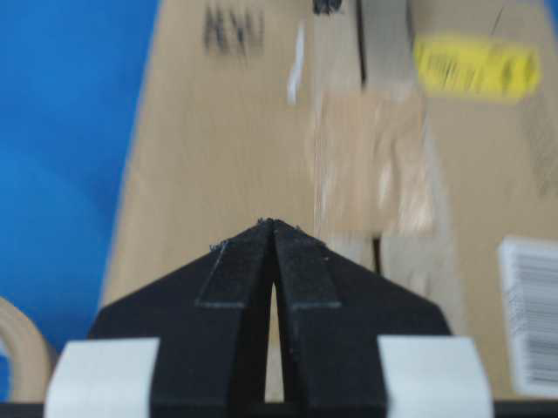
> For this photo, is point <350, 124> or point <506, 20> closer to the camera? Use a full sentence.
Of point <350, 124> and point <506, 20>, the camera is closer to point <350, 124>.
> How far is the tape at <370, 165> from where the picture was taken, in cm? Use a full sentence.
Looking through the camera, the tape at <370, 165> is about 25.9 cm away.
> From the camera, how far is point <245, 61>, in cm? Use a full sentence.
The camera sees point <245, 61> at a depth of 29.5 cm.
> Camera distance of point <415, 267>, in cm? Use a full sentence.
From the lens, point <415, 267> is about 23.4 cm away.
